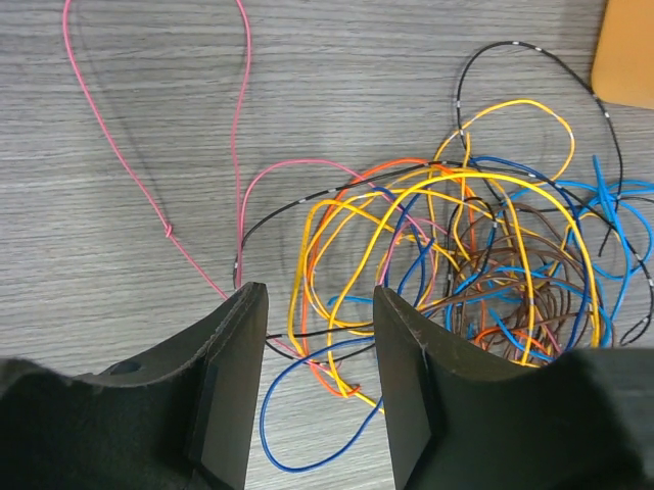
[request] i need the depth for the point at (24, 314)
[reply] 17.4cm
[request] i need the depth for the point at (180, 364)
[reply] 7.5cm
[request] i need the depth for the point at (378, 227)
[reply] 18.5cm
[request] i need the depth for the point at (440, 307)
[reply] 21.1cm
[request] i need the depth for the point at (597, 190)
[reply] 22.8cm
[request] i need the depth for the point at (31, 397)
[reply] 3.5cm
